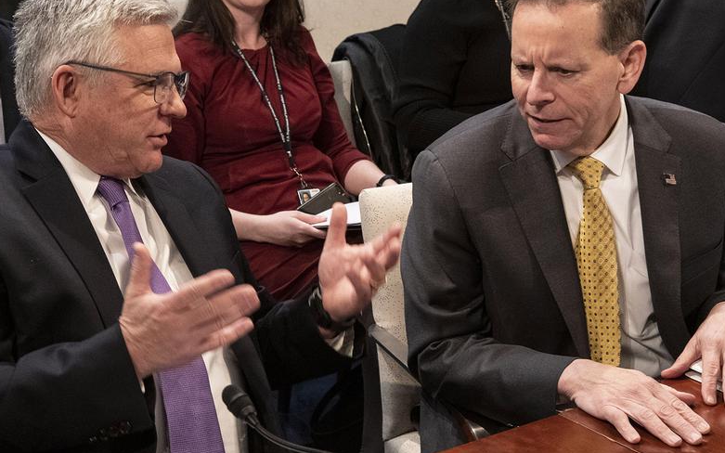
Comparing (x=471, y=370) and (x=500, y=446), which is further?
(x=471, y=370)

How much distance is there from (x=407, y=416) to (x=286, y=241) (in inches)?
34.4

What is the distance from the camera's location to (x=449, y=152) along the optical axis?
6.05 ft

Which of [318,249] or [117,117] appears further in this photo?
[318,249]

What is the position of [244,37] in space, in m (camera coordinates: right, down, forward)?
(-0.38, -0.61, 3.07)

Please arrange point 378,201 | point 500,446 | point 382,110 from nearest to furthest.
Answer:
1. point 500,446
2. point 378,201
3. point 382,110

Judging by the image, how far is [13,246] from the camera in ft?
4.91

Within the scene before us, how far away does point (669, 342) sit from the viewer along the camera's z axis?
6.09 feet

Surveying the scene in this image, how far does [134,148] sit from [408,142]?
1609mm

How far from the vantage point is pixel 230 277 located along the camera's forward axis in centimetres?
133

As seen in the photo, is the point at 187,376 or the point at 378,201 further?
the point at 378,201

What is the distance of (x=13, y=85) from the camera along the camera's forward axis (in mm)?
2357

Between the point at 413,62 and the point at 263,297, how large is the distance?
1.39 metres

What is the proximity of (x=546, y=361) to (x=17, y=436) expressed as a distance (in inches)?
34.6

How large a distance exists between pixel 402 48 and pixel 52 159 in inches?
68.0

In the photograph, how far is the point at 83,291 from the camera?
153cm

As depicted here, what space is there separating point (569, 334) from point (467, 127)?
0.45m

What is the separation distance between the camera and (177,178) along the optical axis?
187cm

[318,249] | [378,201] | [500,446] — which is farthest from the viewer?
[318,249]

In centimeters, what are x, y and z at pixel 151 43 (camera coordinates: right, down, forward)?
(-37, -32, 167)

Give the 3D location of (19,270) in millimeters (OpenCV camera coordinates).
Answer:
(-536, 69, 1483)

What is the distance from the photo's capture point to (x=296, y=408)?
3.10m

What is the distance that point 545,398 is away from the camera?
5.38ft
